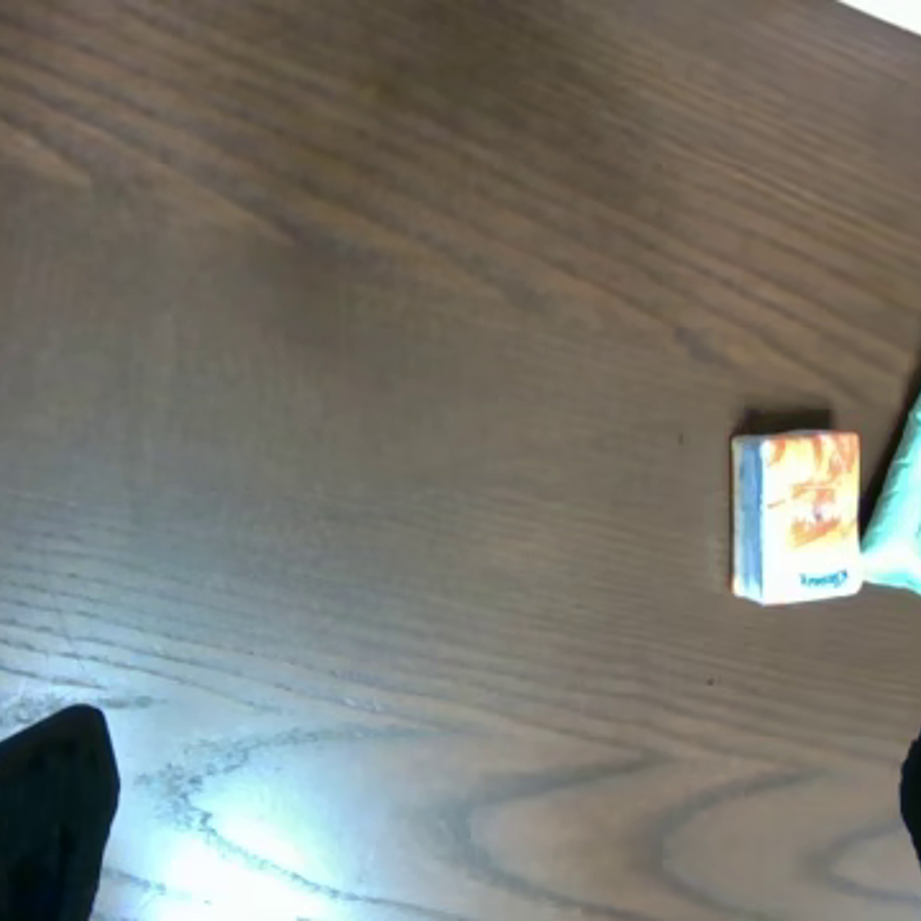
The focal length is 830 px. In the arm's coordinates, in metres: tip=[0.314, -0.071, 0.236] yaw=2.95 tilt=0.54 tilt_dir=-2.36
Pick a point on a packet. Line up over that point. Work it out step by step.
Packet: pixel (796, 551)
Where the gripper would land: (302, 536)
Offset right in the image ≈ 0.208 m
Offset up in the image ≈ -0.007 m
Image right, in the arm's axes = (cos(yaw), sin(yaw)) = (cos(2.95), sin(2.95)) = (-0.982, 0.190)
Image up, in the arm's axes = (-sin(yaw), cos(yaw)) = (-0.190, -0.982)
Move = offset right · image right + offset up · image up = 0.208 · (-0.982, 0.190) + (-0.007) · (-0.190, -0.982) = (-0.203, 0.046) m
New position = tip + move = (0.314, -0.071) + (-0.203, 0.046) = (0.111, -0.025) m
Distance to move = √((-0.203)² + 0.046²) = 0.208 m
Already lined up (within 0.02 m)? 0.208 ≥ 0.02, so no
